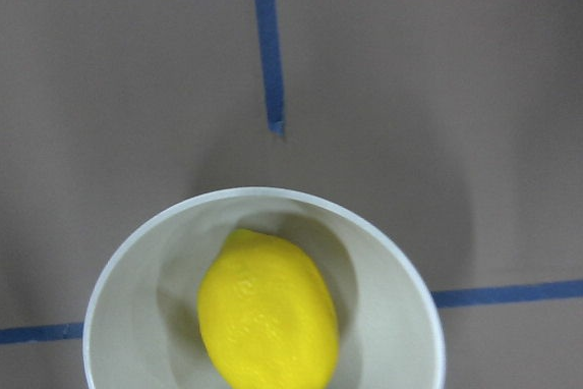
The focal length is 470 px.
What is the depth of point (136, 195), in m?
0.254
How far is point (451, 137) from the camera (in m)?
0.234
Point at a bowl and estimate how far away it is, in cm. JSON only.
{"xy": [144, 356], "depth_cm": 22.9}
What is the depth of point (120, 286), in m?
0.203
